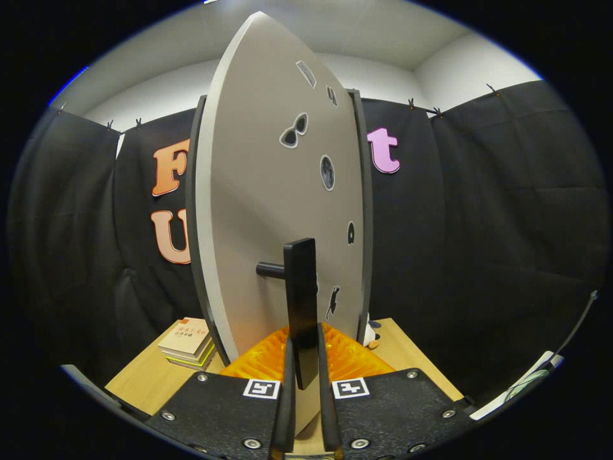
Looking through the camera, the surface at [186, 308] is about 34.0 in away.
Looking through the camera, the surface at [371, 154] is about 36.0 in away.
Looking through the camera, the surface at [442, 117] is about 34.1 in away.
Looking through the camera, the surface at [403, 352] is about 23.6 in away.
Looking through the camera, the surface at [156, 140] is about 31.2 in away.
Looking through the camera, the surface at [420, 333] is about 38.4 in away.
